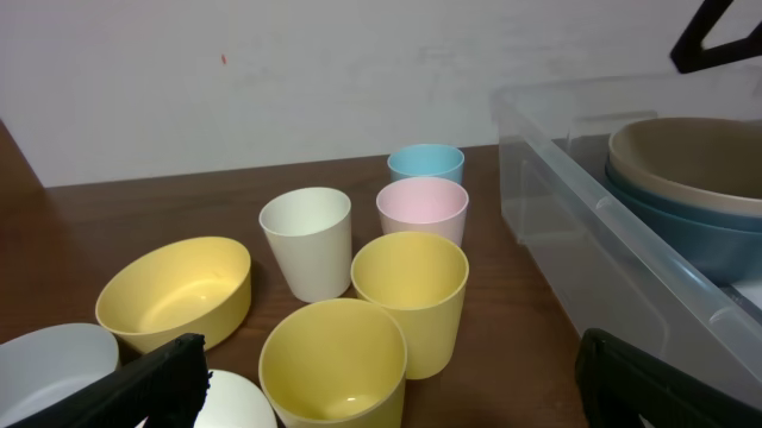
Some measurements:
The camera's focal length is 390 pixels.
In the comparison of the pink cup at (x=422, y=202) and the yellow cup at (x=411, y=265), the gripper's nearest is the yellow cup.
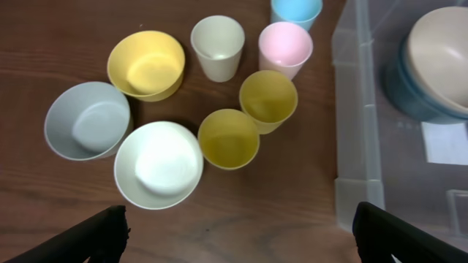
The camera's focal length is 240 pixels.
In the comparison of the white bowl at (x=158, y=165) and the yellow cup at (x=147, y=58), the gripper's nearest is the white bowl.
